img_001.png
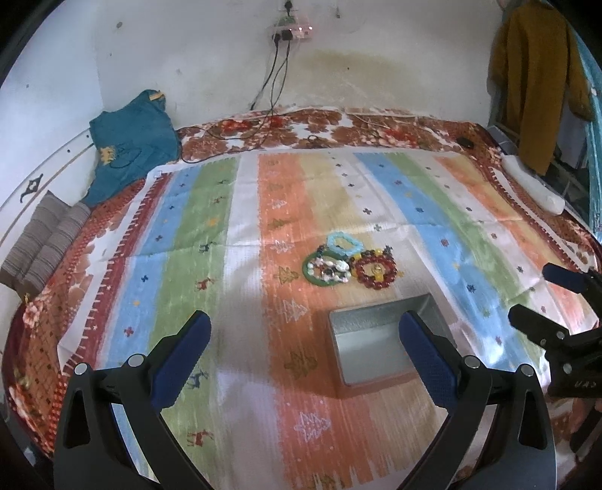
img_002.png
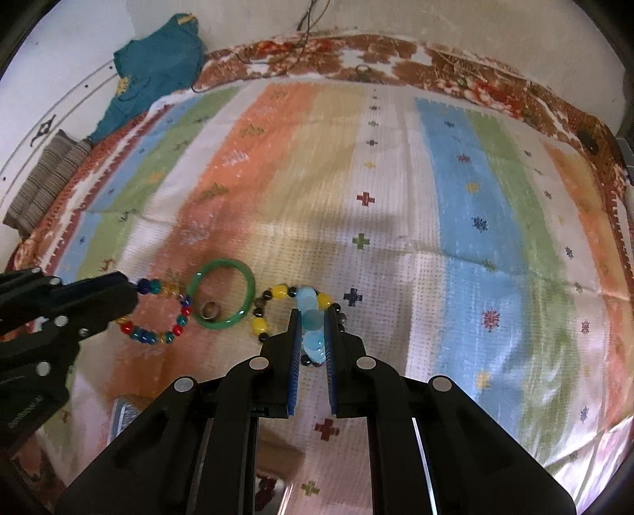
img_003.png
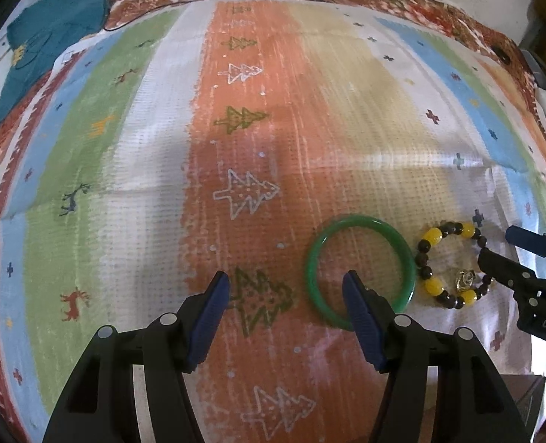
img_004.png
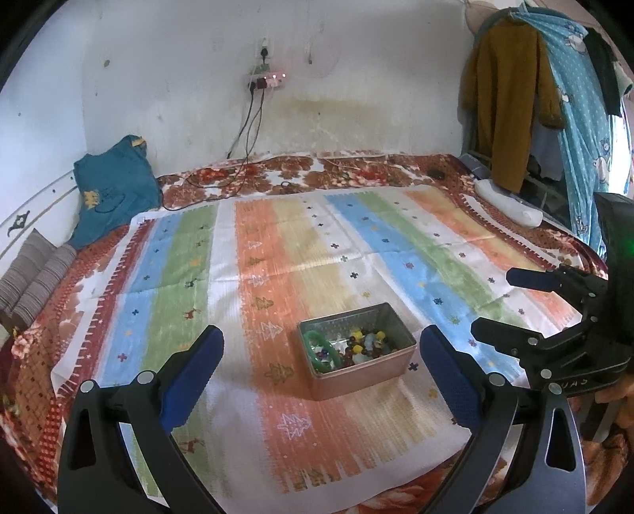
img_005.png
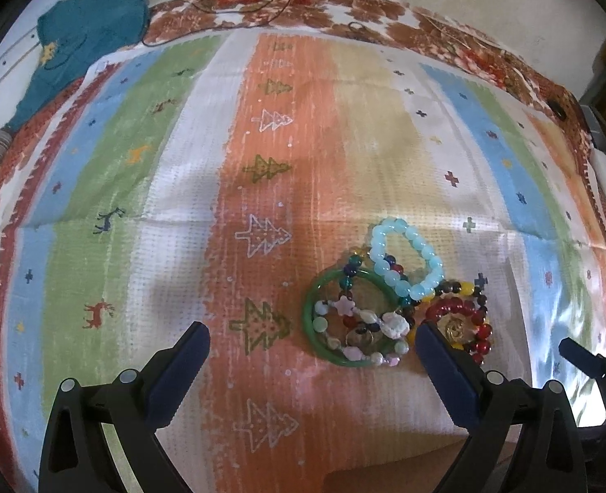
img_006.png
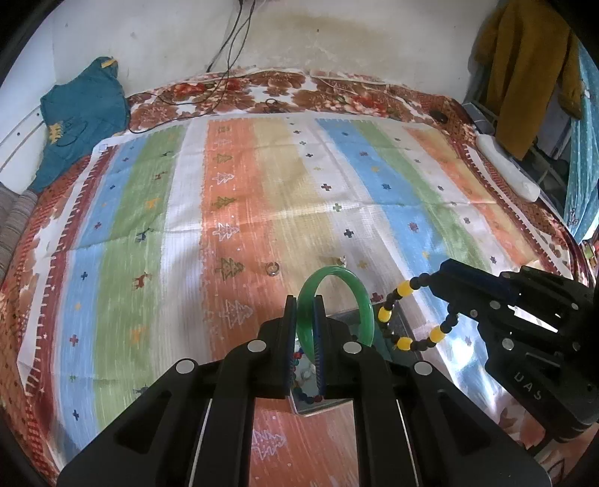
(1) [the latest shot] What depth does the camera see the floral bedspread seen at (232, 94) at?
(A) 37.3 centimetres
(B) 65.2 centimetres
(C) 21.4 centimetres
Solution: (B)
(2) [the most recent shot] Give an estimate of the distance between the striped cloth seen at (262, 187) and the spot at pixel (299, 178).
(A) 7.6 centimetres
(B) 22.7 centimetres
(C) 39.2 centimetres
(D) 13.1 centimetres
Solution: (A)
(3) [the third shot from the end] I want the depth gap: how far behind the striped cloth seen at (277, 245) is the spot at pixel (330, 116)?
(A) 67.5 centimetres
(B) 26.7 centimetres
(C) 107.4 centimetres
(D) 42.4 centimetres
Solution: (D)
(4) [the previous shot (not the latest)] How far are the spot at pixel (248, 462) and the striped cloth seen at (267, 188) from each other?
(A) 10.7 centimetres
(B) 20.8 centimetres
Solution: (B)
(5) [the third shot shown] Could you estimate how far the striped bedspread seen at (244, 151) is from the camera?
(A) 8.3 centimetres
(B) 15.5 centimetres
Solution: (B)
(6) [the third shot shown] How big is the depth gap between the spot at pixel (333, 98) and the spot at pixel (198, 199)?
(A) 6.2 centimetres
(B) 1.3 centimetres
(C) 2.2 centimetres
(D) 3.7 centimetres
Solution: (D)
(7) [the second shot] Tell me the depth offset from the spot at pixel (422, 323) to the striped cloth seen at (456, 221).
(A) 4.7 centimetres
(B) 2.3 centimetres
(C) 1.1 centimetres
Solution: (A)
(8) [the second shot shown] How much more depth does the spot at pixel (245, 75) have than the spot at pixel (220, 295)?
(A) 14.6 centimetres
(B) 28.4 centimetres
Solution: (B)
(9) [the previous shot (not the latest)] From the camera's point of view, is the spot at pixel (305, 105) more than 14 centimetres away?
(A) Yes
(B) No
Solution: (A)
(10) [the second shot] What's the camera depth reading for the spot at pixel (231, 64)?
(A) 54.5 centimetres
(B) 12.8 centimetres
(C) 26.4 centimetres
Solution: (A)
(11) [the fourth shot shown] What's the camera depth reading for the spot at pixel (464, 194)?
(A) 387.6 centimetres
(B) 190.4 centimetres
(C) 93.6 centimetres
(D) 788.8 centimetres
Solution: (C)
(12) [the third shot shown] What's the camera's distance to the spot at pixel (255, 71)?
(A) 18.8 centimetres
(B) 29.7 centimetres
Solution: (A)
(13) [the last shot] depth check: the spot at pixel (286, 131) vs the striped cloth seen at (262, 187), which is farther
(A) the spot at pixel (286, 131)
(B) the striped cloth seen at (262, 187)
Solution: (A)
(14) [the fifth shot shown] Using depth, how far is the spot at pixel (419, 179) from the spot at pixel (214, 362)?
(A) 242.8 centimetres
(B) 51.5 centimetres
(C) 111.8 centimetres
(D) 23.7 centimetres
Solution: (D)
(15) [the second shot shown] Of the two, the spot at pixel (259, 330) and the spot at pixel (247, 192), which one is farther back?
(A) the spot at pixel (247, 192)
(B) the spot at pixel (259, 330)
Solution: (A)
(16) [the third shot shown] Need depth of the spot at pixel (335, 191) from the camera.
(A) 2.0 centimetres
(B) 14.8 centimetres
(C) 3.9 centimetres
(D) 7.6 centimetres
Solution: (B)
